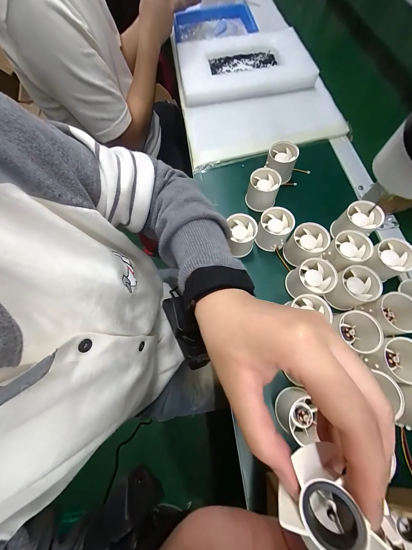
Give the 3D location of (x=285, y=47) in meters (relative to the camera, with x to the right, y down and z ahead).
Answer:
(0.195, -0.561, 0.499)

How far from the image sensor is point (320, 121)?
1.662ft

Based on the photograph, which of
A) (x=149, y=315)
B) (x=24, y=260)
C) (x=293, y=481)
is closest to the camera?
(x=293, y=481)

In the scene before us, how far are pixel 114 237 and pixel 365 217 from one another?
1.186 feet

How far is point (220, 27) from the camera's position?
619mm

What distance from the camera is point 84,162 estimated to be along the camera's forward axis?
190mm

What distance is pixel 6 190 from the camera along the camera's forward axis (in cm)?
14.0

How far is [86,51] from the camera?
38.5 centimetres

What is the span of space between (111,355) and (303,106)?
0.648 meters

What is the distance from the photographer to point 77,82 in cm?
39.3

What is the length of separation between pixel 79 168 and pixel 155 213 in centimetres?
8.2

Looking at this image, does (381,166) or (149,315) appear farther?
(149,315)

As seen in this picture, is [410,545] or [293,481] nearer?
[293,481]

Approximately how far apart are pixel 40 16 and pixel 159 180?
1.248 feet

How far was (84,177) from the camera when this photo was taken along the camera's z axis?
7.41 inches

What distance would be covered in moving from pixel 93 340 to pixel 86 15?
0.610 metres

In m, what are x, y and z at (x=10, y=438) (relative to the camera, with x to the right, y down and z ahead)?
(-0.140, 0.117, 0.145)

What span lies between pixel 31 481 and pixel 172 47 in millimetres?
874

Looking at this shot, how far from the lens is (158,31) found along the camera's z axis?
520 millimetres

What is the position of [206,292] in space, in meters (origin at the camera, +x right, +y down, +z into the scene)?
(0.000, 0.013, 0.152)

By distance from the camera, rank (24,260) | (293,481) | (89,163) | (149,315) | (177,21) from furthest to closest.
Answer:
(177,21) → (149,315) → (89,163) → (24,260) → (293,481)

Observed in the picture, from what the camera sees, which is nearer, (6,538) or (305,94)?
(6,538)

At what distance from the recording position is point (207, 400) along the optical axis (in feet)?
1.509
